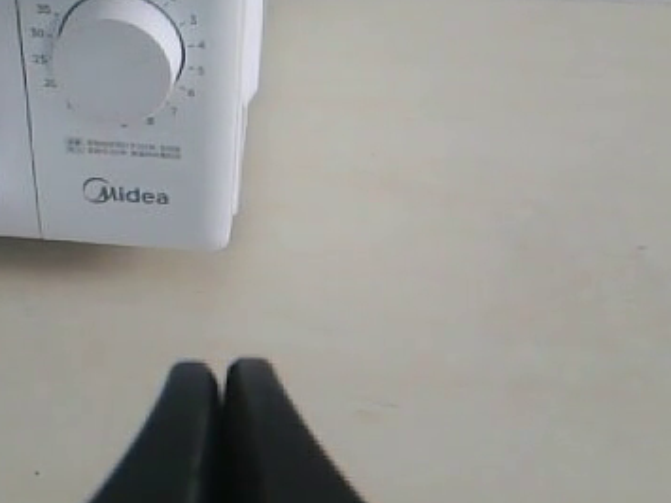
Does the camera see the Midea logo near (131, 199) from a shorter distance than the surface at (592, 112)? -> yes
How far is the surface at (205, 52) from where the picture was taken? (in meters) Tell me briefly. -> Roughly 0.328 m.
Estimate the distance between the camera and the surface at (430, 469). (in meters) Tell me briefly. -> About 0.327 m from the camera.
How much depth separates the surface at (99, 277) from the surface at (462, 199)? (in meters) Tell me briefly. -> 0.070 m behind.
What's the depth of the surface at (620, 267) in this frame? (in meters) Tell me briefly. -> Approximately 0.426 m.
Estimate depth: the surface at (157, 282). (in meters) Tell me briefly. -> 0.388 m.
